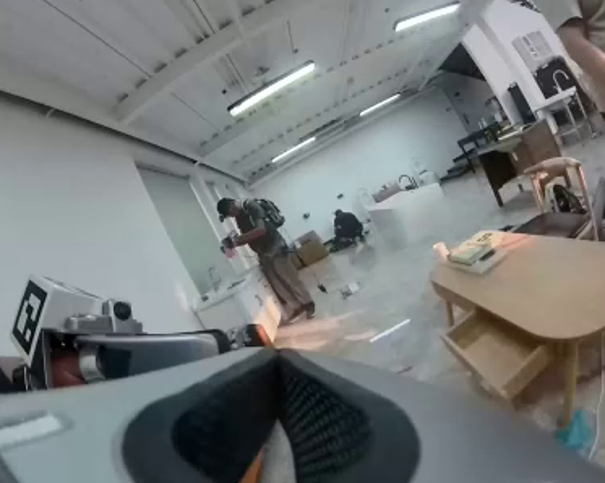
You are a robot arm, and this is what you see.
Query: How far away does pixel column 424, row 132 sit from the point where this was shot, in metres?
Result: 4.82 m.
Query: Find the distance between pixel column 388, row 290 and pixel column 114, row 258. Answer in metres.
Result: 2.47 m.
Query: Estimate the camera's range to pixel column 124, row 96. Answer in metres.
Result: 1.81 m.
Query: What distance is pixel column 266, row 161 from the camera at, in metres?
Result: 4.89 m.
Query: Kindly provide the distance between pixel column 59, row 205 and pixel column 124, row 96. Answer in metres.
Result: 1.37 m.
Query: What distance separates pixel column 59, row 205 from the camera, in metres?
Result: 1.18 m.
